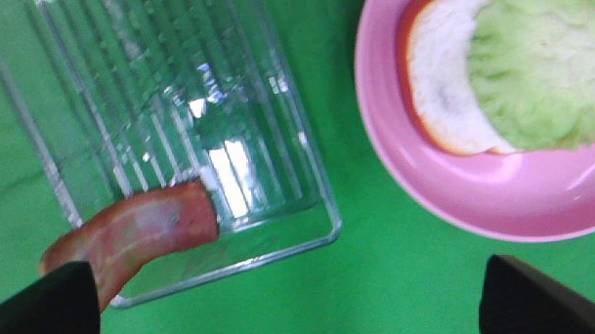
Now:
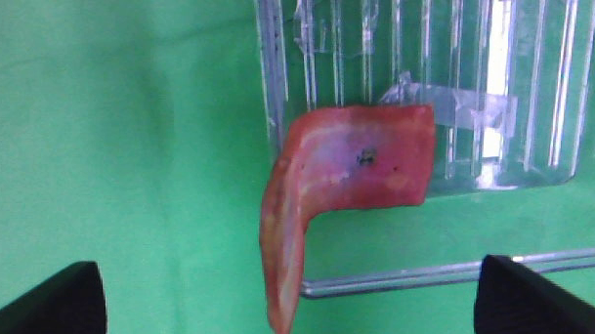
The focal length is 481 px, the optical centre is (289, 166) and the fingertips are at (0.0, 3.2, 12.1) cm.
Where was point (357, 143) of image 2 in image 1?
[165, 211]
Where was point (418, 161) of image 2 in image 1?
[203, 214]
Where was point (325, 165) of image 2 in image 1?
[146, 229]
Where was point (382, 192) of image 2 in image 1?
[190, 238]
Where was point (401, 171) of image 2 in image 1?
[195, 222]
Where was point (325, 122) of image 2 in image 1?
[138, 203]
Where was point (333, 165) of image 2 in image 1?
[152, 228]
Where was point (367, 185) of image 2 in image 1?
[180, 235]
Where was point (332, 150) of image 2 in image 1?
[149, 219]
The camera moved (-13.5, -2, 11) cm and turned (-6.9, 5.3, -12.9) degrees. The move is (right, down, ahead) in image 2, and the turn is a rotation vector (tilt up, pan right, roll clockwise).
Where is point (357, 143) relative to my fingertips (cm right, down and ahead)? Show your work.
Match in image 1: (165, 211)
Lens distortion: small
With the camera's turn undone = (165, 211) rotated by (6.9, -5.3, 12.9) degrees = (116, 119)
Shift in x = 116 − 357 = -241 px
Pixels from centre = 116 − 289 = -173 px
Depth = (focal length × move right − pixels from centre × move ahead) / shift = (481 × (-13.5) − (-173) × 11) / (-241) = (-6493.5 − (-1903)) / (-241) = -4590.5 / (-241) = 19.0 cm
Right of the camera = (x − centre x) × depth / focal length = (357 − 289) × 19.0 / 481 = 2.7 cm
Down from the camera = (y − centre y) × depth / focal length = (143 − 166) × 19.0 / 481 = -0.9 cm
From the fingertips = (right, down, depth) − fingertips = (2.7, -0.9, 19.0) − (0.0, 3.2, 12.1) = (2.7, -4.1, 6.9) cm
Between the fingers? no
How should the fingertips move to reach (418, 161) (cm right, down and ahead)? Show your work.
Match in image 1: (203, 214)
Lens distortion: small
With the camera's turn undone = (203, 214) rotated by (6.9, -5.3, 12.9) degrees = (155, 131)
Shift in x = 155 − 418 = -263 px
Pixels from centre = 155 − 289 = -134 px
Depth = (focal length × move right − pixels from centre × move ahead) / shift = (481 × (-13.5) − (-134) × 11) / (-263) = (-6493.5 − (-1474)) / (-263) = -5019.5 / (-263) = 19.1 cm
Right of the camera = (x − centre x) × depth / focal length = (418 − 289) × 19.1 / 481 = 5.1 cm
Down from the camera = (y − centre y) × depth / focal length = (161 − 166) × 19.1 / 481 = -0.2 cm
From the fingertips = (right, down, depth) − fingertips = (5.1, -0.2, 19.1) − (0.0, 3.2, 12.1) = (5.1, -3.4, 7.0) cm
Between the fingers? no
